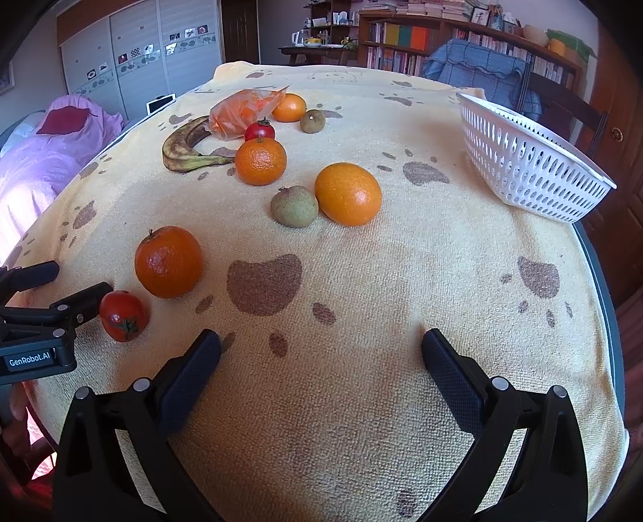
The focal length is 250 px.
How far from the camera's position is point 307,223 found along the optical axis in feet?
0.487

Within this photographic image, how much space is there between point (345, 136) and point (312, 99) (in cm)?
13.7

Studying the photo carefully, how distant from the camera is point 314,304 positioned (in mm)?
121

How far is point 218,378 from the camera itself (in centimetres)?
9.6

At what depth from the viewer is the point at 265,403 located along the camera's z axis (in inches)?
3.56

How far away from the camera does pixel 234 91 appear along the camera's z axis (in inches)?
13.79

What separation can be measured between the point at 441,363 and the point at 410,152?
21.0 centimetres

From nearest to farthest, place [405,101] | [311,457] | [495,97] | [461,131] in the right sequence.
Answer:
1. [311,457]
2. [461,131]
3. [405,101]
4. [495,97]

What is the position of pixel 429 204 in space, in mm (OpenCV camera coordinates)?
(85, -45, 173)

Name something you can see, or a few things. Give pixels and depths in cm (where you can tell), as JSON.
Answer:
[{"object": "tabletop", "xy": [402, 321], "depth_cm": 11.4}, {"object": "white basket", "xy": [530, 160]}, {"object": "spotted banana", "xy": [181, 148], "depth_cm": 19.4}]

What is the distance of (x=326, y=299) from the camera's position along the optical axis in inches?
4.81

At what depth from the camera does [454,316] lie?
115mm

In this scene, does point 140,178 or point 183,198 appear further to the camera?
point 140,178

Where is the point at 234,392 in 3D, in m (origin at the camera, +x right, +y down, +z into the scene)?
(-0.037, 0.056, 0.093)

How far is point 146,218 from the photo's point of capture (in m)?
0.162

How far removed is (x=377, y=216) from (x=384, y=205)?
0.043ft

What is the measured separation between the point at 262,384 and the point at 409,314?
7.8 cm

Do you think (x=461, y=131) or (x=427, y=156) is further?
(x=461, y=131)
